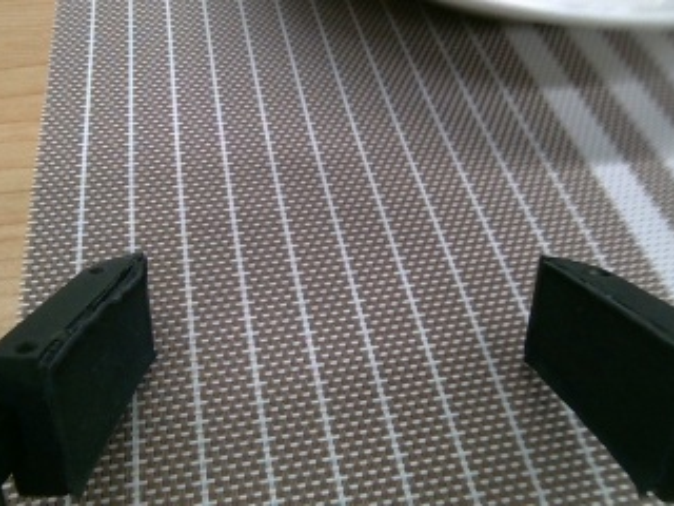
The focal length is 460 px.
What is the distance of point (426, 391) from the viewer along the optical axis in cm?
9.8

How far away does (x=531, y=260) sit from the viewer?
11.7cm

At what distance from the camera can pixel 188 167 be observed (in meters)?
0.12

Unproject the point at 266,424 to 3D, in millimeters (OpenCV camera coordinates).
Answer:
(-14, 35, 91)

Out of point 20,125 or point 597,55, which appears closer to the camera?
point 20,125

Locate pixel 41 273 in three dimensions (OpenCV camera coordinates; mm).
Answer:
(-70, 5, 102)

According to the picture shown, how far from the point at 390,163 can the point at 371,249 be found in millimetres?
29

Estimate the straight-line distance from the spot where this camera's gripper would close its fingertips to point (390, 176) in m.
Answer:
0.03

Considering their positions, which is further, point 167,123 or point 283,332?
point 167,123

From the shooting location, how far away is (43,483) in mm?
59

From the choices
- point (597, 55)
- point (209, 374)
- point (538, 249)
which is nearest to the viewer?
point (209, 374)

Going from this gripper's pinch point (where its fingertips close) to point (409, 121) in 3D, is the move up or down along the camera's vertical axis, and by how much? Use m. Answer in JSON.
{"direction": "up", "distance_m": 0.046}

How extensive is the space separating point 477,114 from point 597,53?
56mm

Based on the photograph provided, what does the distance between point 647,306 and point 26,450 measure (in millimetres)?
90

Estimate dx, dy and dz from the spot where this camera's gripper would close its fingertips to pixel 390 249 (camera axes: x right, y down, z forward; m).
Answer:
(0.013, -0.008, 0.001)

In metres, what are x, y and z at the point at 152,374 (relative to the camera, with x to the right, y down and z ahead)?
(-0.039, 0.026, 0.094)

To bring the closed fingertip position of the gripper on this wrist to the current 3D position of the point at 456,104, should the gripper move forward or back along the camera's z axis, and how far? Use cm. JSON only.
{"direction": "forward", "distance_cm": 2.8}

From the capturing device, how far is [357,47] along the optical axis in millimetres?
151

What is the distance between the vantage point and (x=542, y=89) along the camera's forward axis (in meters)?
0.15

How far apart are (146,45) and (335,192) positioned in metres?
0.08

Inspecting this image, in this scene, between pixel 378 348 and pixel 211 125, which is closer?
pixel 378 348

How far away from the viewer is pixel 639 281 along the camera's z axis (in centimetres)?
11.7

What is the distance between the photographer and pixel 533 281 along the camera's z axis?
11.4 centimetres

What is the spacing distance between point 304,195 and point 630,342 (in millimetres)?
77

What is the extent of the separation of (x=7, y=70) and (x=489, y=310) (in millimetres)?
157

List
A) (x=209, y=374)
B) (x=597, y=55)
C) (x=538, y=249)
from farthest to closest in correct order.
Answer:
(x=597, y=55), (x=538, y=249), (x=209, y=374)

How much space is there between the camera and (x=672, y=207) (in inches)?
5.11
